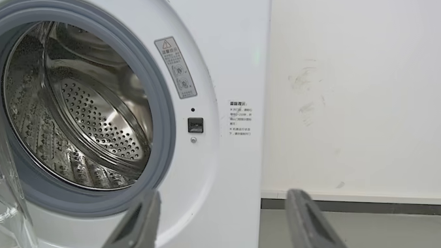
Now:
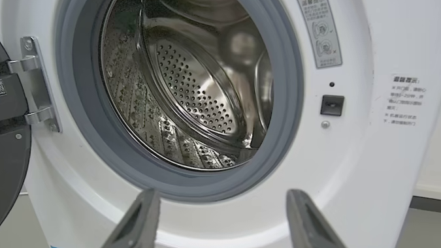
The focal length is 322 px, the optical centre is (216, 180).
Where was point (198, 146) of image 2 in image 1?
[109, 173]
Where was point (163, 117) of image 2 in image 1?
[72, 149]
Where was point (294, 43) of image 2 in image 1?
[161, 81]
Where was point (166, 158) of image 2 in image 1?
[76, 184]
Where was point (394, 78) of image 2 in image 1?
[230, 103]
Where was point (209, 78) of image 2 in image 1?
[113, 111]
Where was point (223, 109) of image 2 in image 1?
[130, 138]
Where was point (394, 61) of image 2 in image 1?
[229, 91]
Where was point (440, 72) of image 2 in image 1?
[258, 97]
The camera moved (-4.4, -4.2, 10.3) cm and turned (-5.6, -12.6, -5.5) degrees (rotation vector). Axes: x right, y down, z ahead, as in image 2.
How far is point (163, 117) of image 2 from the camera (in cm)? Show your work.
Match in image 1: (72, 149)
Lens distortion: small
With the camera's turn undone = (72, 149) rotated by (5.6, 12.6, 5.5) degrees = (154, 110)
Shift in x = 154 - 163 = -9 px, too small to triangulate
Estimated depth ≈ 75.1 cm
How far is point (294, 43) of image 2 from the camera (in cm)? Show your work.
Match in image 1: (161, 81)
Lens distortion: small
With the camera's turn undone = (161, 81) rotated by (5.6, 12.6, 5.5) degrees = (243, 45)
Shift in x = 243 - 294 = -51 px
Pixels from centre = 243 - 216 = 27 px
Depth = (focal length × move right - pixels from centre × move ahead) / shift = (322 × (-4.4) - 27 × 10.3) / (-51) = (-1416.8 - 278.1) / (-51) = -1694.9 / (-51) = 33.2 cm
